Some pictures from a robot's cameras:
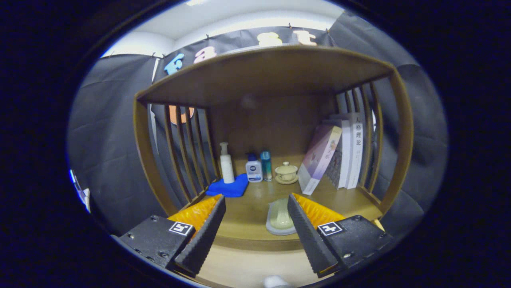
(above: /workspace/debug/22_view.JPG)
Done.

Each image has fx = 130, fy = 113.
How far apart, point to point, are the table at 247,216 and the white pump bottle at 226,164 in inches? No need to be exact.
About 10 in apart.
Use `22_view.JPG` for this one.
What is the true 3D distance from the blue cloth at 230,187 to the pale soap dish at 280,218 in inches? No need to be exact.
It comes to 10 in.
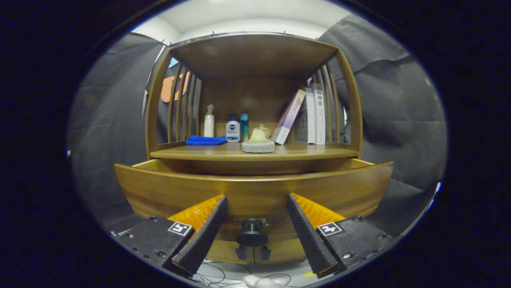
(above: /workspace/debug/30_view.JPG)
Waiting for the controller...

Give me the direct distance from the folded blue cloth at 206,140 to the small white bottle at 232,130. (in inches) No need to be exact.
About 5 in, straight-line.
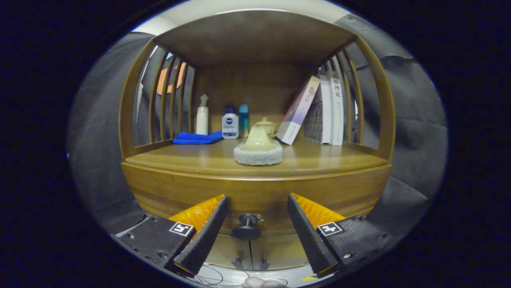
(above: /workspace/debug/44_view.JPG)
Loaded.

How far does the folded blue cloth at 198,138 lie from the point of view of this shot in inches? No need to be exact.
It's roughly 14 in from the lens.
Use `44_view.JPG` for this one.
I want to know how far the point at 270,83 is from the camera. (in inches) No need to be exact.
Looks like 18 in.
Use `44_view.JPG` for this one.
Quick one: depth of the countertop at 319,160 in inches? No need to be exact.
Approximately 7 in.
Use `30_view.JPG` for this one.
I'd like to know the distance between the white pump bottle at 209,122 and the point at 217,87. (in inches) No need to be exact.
It's about 8 in.
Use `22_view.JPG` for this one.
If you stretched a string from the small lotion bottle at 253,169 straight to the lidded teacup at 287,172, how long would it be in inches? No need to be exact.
Roughly 5 in in a straight line.
